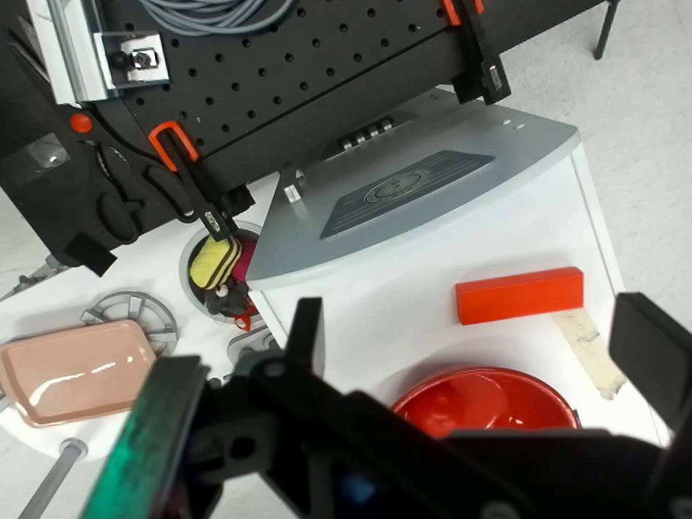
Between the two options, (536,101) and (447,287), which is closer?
(447,287)

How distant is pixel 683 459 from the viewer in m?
0.08

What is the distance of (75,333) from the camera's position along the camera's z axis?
0.79 metres

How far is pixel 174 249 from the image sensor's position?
0.78 metres

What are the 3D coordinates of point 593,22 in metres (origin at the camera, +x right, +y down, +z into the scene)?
(0.527, -0.504, 1.099)

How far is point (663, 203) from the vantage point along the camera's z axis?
4.090 ft

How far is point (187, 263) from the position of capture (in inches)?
30.90

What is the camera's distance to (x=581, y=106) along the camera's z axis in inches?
45.76

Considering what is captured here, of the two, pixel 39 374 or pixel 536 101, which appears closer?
pixel 39 374

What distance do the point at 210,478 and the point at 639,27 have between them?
1306mm

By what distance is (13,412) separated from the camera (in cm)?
83.9

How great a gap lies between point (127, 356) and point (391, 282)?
1.837 feet

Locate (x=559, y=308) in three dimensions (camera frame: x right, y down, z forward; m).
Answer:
(0.159, 0.036, 0.386)

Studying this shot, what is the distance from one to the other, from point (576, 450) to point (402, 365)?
1.076ft

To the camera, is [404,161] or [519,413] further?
[404,161]

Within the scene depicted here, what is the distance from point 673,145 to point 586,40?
0.33 metres

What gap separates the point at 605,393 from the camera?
42.8 cm

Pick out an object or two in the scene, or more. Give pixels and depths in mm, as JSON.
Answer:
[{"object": "orange block", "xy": [520, 295], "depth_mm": 383}]
